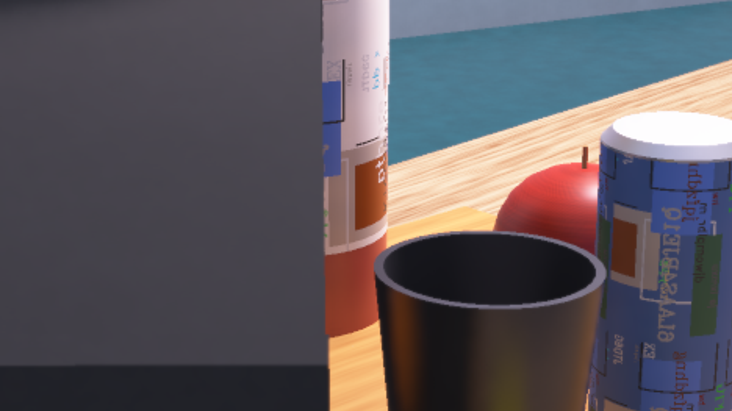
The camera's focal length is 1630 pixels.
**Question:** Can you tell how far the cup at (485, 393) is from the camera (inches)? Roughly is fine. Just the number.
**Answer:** 19

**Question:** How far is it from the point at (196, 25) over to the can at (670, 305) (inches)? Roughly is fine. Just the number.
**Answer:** 8

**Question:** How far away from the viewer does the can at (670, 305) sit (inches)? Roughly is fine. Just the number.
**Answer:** 22

